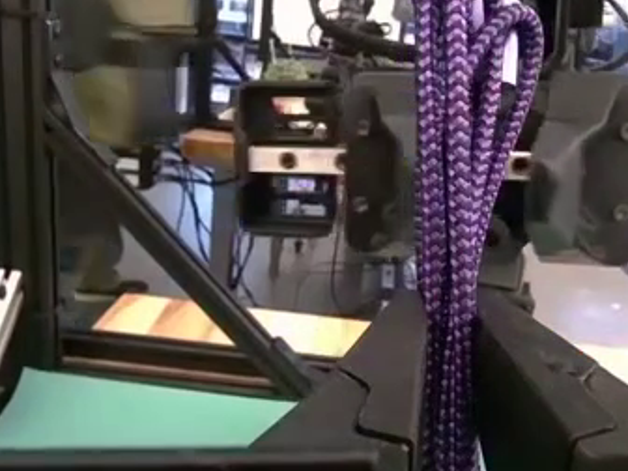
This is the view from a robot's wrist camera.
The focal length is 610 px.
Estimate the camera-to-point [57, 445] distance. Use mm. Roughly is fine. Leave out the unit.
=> 464
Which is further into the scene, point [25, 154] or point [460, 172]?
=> point [25, 154]
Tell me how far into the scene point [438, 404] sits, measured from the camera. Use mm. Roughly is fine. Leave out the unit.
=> 87
